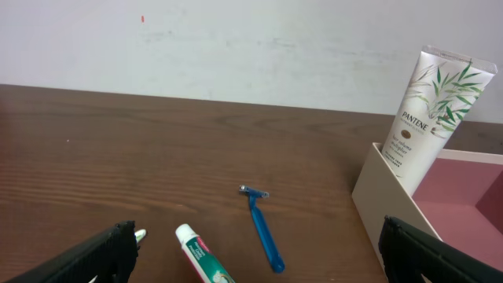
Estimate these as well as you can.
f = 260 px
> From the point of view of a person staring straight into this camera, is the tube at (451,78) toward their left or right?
left
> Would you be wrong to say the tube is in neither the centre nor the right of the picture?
yes
